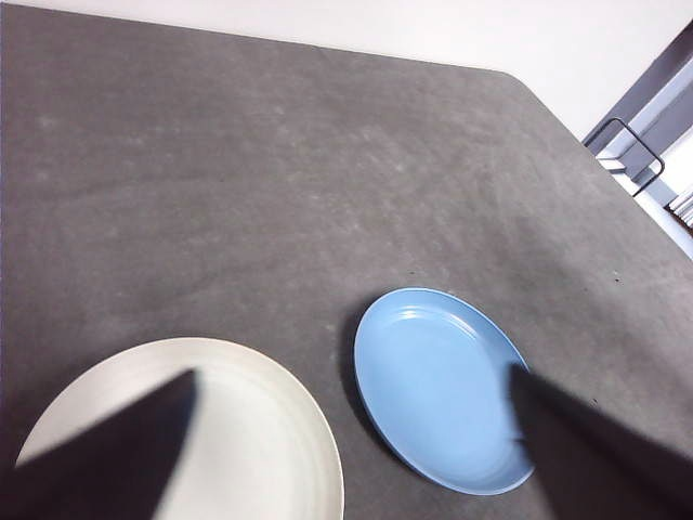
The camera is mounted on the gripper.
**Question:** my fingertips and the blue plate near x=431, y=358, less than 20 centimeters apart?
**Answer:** Nope

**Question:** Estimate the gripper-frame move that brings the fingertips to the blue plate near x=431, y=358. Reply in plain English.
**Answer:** Using the gripper's own axes, the move from the fingertips to the blue plate near x=431, y=358 is 7.4 centimeters right, 18.7 centimeters down and 31.3 centimeters forward.

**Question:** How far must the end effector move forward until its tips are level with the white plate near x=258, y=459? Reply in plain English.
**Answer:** In the gripper's forward direction, the gap from the tips to the white plate near x=258, y=459 measures 18.1 centimeters.

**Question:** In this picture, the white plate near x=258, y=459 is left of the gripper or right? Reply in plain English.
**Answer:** To center on the white plate near x=258, y=459, the arm must translate left.

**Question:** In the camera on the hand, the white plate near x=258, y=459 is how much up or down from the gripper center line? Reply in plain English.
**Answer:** From the hand camera's perspective, the white plate near x=258, y=459 is offset from the gripper centerline by 19.1 centimeters down.

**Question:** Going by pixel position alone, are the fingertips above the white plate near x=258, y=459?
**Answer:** Yep.

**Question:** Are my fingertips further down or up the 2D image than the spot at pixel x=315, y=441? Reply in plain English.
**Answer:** In the 2D image, the fingertips appear further up.

